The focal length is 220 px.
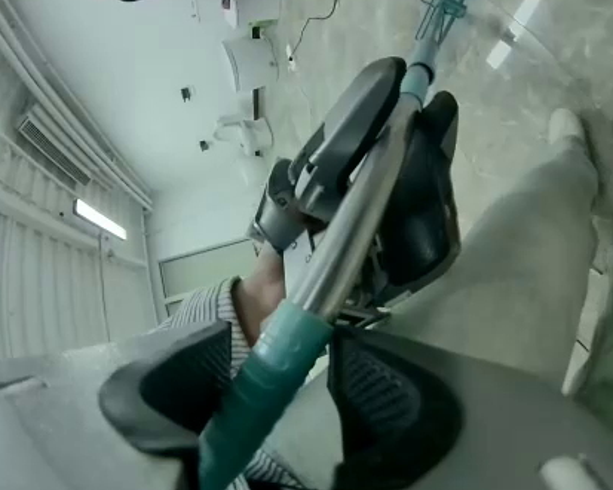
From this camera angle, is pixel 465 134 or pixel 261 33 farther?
pixel 261 33

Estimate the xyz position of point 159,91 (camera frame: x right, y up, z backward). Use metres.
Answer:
(-1.840, 1.919, -2.065)

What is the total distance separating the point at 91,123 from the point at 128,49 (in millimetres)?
1210

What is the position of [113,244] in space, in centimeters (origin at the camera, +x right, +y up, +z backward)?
(-289.5, -7.5, -269.2)

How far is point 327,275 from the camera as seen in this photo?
0.091 meters

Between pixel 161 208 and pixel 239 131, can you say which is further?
pixel 161 208

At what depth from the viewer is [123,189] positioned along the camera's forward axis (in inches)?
116.91

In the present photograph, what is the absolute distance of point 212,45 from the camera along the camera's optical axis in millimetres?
1803

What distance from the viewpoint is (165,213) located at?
3.905 metres

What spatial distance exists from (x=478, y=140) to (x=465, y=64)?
0.232m

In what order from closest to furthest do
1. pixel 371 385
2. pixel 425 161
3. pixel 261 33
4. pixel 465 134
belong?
pixel 371 385
pixel 425 161
pixel 465 134
pixel 261 33

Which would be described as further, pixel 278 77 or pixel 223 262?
pixel 223 262

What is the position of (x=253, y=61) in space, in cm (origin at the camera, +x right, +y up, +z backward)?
(-47.5, 173.9, -167.1)

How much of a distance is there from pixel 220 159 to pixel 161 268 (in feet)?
7.914

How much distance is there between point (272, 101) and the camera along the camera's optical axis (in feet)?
7.709

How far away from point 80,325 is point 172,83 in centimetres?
311.1

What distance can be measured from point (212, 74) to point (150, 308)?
152.02 inches

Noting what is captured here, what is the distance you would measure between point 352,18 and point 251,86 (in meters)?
1.476

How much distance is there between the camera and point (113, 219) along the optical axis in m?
2.834

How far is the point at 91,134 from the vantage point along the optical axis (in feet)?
6.693

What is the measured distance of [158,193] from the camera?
3899 mm

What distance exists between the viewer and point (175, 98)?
7.481 ft

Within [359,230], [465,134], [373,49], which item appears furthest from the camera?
[373,49]
